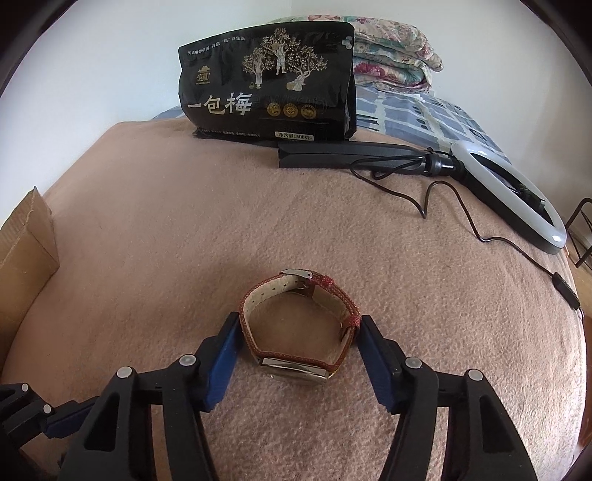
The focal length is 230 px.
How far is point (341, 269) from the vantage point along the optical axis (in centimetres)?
14.5

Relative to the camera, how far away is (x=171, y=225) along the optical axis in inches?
6.63

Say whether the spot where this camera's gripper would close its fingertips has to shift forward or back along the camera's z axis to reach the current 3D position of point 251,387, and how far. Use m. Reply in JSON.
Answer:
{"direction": "back", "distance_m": 0.029}

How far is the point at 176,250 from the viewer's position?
0.15 m

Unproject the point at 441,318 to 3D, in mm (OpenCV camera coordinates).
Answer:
(93, 39, 122)

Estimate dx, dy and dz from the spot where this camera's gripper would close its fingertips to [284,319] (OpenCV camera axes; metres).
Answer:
(-0.009, -0.002, -0.006)

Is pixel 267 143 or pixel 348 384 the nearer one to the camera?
pixel 348 384

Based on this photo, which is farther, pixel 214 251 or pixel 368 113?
pixel 368 113

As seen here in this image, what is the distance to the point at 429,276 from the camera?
0.467 ft

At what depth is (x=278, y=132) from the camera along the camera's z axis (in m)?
0.23

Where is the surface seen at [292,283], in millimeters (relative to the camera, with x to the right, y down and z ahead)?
(-3, 14, 125)

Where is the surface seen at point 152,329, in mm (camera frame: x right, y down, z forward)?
(-90, 45, 115)

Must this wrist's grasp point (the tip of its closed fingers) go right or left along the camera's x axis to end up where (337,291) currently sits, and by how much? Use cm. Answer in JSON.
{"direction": "right", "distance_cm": 1.9}

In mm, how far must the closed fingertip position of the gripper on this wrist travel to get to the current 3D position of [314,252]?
47

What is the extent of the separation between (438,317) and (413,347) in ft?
0.10

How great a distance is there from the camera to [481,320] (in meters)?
0.12

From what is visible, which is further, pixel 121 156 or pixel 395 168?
pixel 121 156

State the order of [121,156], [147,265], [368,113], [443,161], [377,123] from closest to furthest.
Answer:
[147,265] < [443,161] < [121,156] < [377,123] < [368,113]

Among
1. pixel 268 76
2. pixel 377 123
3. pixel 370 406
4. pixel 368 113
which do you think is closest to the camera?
pixel 370 406

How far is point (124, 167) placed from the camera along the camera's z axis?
0.798 feet

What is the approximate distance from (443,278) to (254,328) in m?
0.13

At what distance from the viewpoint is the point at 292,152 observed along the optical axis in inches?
8.00

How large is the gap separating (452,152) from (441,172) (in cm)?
8.1

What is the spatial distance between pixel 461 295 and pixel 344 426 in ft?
0.39

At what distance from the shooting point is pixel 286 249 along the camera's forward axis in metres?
0.15

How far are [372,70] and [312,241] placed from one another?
33.46 inches

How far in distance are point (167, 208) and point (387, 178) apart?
220 millimetres
